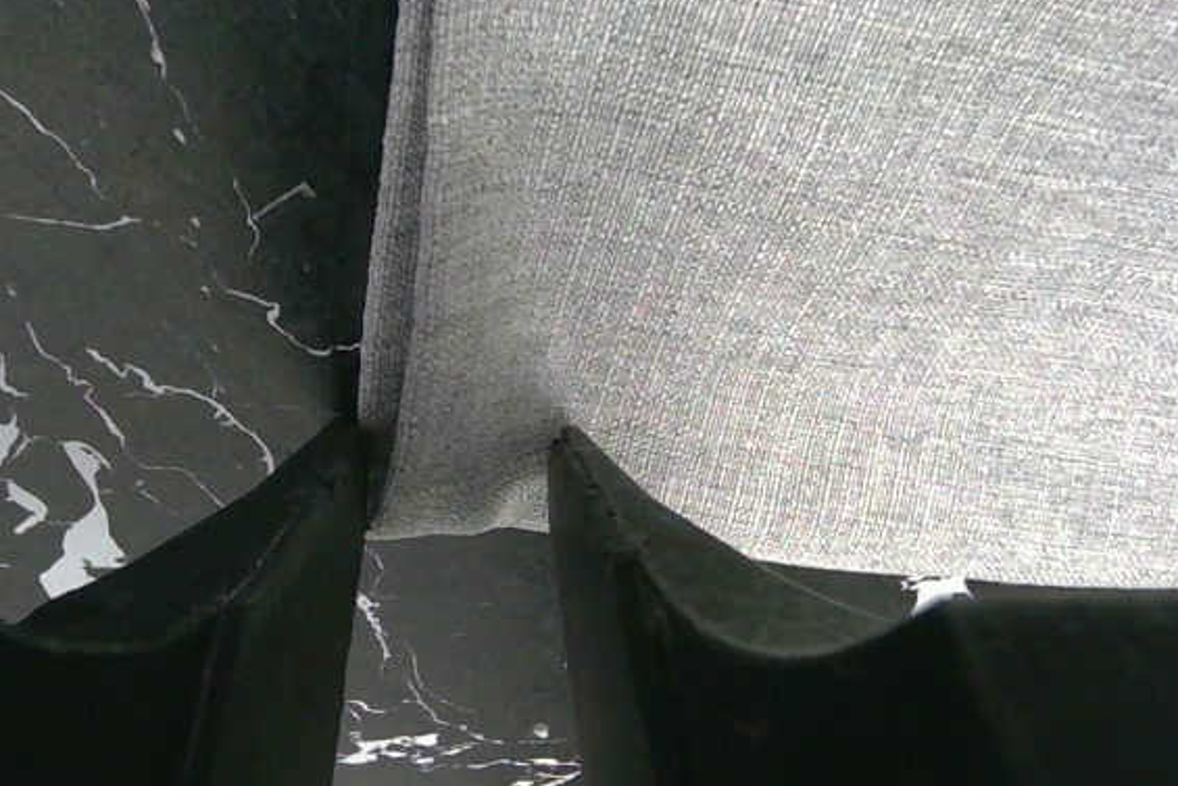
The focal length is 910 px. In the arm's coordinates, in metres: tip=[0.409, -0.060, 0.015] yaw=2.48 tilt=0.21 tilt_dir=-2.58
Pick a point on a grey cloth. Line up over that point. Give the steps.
Grey cloth: at (872, 194)
Where the gripper would land: (453, 434)
Error right in the image: about 0.060 m
Error up in the image: about 0.043 m
Image right, in the arm's axes = (cos(yaw), sin(yaw)) = (cos(2.48), sin(2.48)) = (-0.789, 0.614)
Image up, in the arm's axes = (-sin(yaw), cos(yaw)) = (-0.614, -0.789)
Move = error right * image right + error up * image up = 0.060 * (-0.789, 0.614) + 0.043 * (-0.614, -0.789) = (-0.074, 0.003) m
New position = tip + move = (0.409, -0.060) + (-0.074, 0.003) = (0.335, -0.057) m
Distance to move = sqrt((-0.074)^2 + 0.003^2) = 0.074 m
Lined up to begin with (within 0.02 m)? 0.074 >= 0.02, so no
